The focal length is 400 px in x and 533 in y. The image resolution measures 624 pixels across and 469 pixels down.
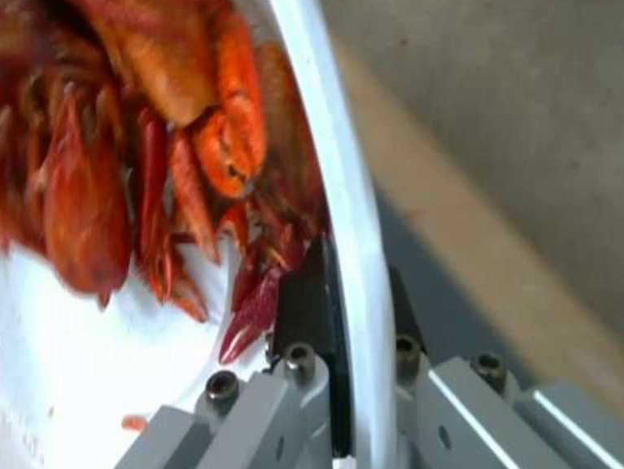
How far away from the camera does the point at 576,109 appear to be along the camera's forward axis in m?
0.763

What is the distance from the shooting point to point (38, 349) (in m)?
0.194

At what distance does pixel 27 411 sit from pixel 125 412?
0.168 feet

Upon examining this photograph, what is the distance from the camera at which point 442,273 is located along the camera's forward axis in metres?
0.234

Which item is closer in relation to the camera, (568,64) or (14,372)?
(14,372)

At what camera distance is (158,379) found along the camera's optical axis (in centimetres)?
18.7

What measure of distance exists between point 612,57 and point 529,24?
0.147 meters

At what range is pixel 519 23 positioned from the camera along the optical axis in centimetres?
76.1

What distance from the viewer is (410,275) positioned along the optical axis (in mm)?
241

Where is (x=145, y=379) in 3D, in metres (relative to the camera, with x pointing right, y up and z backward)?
(-0.079, -0.052, -0.189)

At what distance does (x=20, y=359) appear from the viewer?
0.194m

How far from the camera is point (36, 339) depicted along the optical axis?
0.194 m

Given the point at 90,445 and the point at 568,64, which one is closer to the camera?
the point at 90,445

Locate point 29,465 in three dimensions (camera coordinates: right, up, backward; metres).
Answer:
(-0.138, -0.084, -0.190)

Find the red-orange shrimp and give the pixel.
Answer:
[113,134]

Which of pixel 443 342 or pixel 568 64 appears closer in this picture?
pixel 443 342

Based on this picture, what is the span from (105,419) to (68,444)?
21mm

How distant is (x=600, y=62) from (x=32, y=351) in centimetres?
89.9
